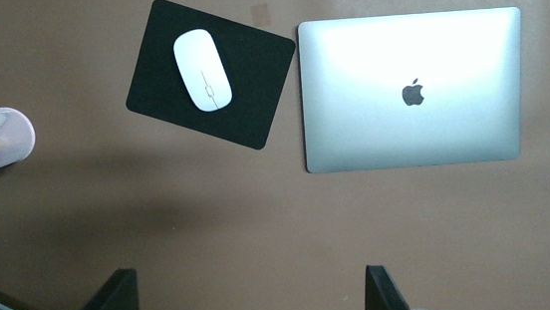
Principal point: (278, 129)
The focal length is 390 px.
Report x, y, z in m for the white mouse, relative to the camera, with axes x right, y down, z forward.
-0.100, -0.079, 0.518
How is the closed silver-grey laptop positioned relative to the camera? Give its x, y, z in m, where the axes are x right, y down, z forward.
0.185, -0.056, 0.532
